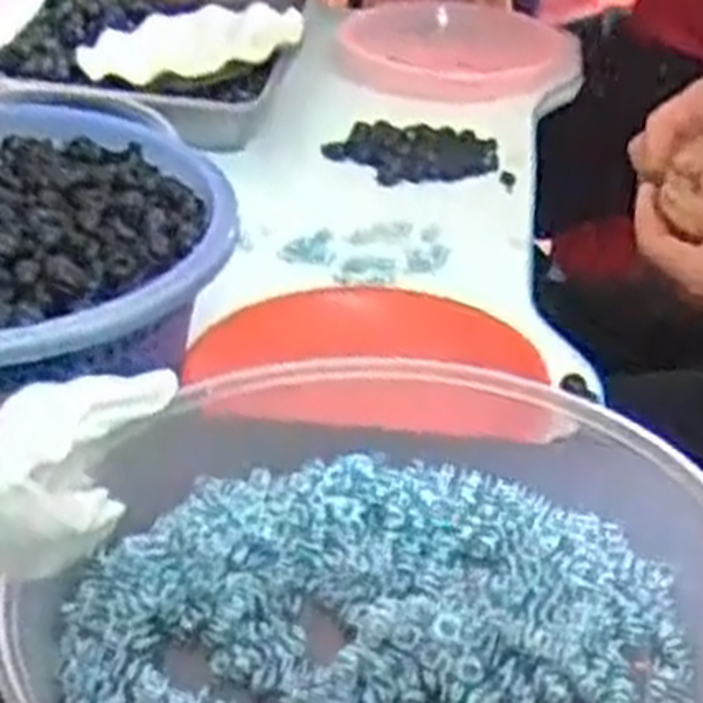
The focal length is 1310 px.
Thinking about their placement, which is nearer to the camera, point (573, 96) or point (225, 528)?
point (225, 528)

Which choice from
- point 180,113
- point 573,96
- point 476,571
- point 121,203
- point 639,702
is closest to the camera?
point 639,702

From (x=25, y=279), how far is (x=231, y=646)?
10.86 inches

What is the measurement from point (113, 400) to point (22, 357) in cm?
17.1

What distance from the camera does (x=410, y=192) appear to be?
993mm

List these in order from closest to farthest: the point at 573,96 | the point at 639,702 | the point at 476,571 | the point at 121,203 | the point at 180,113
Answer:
1. the point at 639,702
2. the point at 476,571
3. the point at 121,203
4. the point at 180,113
5. the point at 573,96

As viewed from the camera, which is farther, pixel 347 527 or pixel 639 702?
pixel 347 527

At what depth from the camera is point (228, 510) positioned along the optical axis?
1.485 ft

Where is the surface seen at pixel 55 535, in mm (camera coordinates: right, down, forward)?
(-94, 59, 420)

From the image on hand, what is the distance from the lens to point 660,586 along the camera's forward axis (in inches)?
17.01

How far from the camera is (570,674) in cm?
39.5

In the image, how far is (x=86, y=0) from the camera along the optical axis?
1247 mm

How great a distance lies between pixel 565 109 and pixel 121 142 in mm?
564

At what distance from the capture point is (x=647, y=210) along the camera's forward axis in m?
0.856

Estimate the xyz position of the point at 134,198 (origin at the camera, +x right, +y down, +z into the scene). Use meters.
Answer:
(-0.115, -0.081, 0.708)

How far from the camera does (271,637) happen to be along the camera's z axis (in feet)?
1.349

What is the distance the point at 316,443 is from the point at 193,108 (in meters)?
0.510

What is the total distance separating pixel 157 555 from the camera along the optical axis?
1.423 feet

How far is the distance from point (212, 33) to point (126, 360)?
684 millimetres

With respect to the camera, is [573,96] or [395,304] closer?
[395,304]

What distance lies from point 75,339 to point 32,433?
0.570ft

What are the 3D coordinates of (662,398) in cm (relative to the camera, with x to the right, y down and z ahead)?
(22.1, 3.3, 92.4)

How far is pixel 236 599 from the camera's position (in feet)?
1.382
